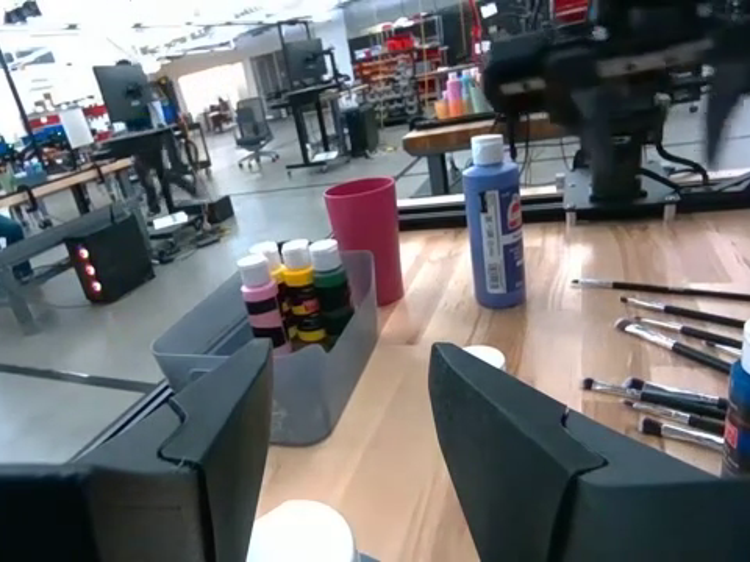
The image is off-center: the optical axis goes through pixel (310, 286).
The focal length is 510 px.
What would the coordinates of the red cup be in the camera's reference frame (x right, y down, z forward), in millimetres?
Answer: (50, -86, 508)
Give the coordinates of the small pink bottle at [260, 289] relative to where the fingertips meet when the gripper is closed, in millimetres, camera axes x right, y down, z forward.
Answer: (-54, -16, 345)
